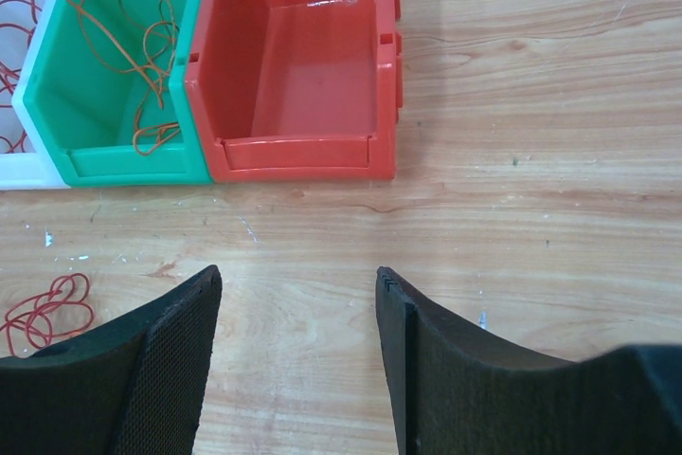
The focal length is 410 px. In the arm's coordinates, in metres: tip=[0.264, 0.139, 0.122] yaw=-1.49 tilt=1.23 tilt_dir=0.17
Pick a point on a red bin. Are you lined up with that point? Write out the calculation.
Red bin: at (296, 156)
Where the gripper would land, going straight down: (351, 317)
Error right in the picture ≈ -0.025 m
Error up in the picture ≈ 0.092 m
Picture right, in the arm's axes = (cos(yaw), sin(yaw)) = (cos(-1.49), sin(-1.49)) = (0.081, -0.997)
Picture up, in the arm's axes = (-sin(yaw), cos(yaw)) = (0.997, 0.081)
Move = error right × picture right + error up × picture up = -0.025 × (0.081, -0.997) + 0.092 × (0.997, 0.081) = (0.090, 0.032) m
Target = tip + move = (0.264, 0.139) + (0.090, 0.032) = (0.354, 0.171) m
Length of the move = √(0.090² + 0.032²) = 0.096 m
Lined up (within 0.02 m)? 0.096 ≥ 0.02, so no
